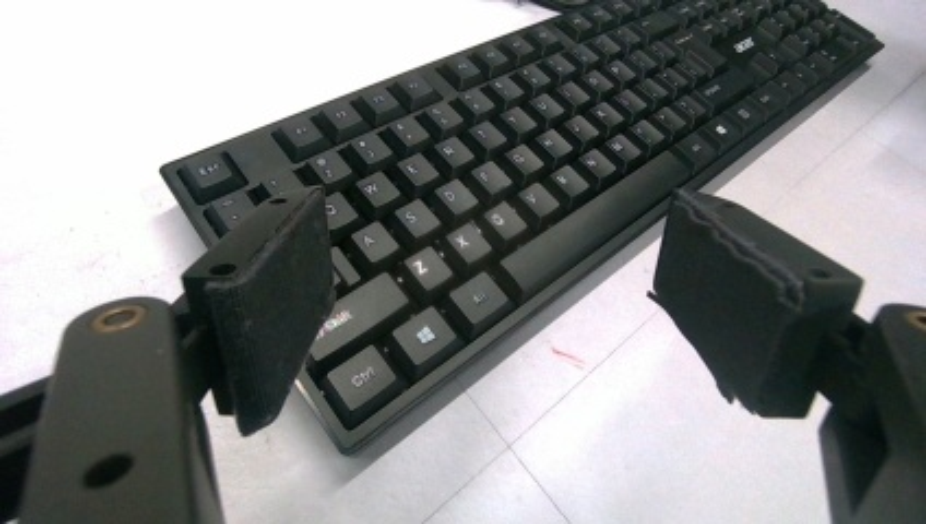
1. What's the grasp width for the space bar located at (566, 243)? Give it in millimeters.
17 millimeters
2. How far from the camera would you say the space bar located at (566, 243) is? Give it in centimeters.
18.5 centimeters
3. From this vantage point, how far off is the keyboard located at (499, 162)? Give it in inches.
8.0 inches
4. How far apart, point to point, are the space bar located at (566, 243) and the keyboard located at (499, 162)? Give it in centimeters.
4.7 centimeters
